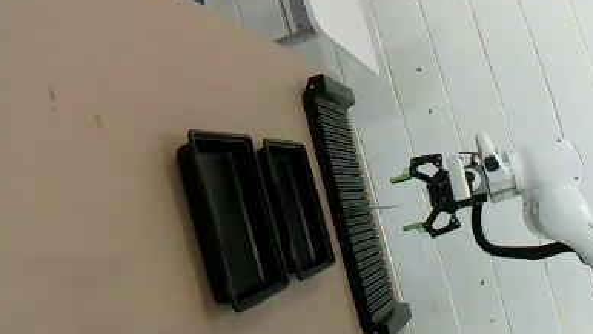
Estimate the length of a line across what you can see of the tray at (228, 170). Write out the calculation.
True size ≈ 19.1 cm
Edges: (209, 132), (255, 305)
Size in the image = √((255 - 209)² + (305 - 132)²) = 179 px
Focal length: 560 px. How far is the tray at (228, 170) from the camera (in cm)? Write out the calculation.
Depth = focal length × true size / size in the image = 560 × 19.1 / 179 = 59.8 cm
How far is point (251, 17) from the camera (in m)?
2.33
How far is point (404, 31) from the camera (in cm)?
218.5
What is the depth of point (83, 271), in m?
0.39
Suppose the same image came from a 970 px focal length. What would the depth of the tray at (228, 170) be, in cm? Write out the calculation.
Depth = focal length × true size / size in the image = 970 × 19.1 / 179 = 103.5 cm
